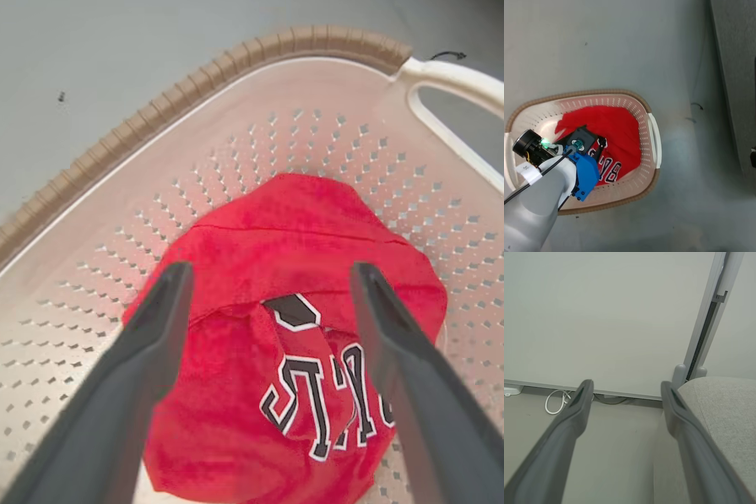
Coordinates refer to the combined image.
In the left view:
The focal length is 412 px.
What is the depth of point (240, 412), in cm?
22.5
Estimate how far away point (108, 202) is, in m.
0.192
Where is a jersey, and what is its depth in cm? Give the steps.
Position in the image: (287, 241)
Endpoints: (202, 502), (343, 183)
Apparent span = √((343 − 202)² + (502 − 183)²) = 349 px
Real span ≈ 20.5 cm
Distance = focal length × real span / apparent span = 412 × 20.5 / 349 = 24.2 cm
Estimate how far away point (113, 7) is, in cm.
35.3
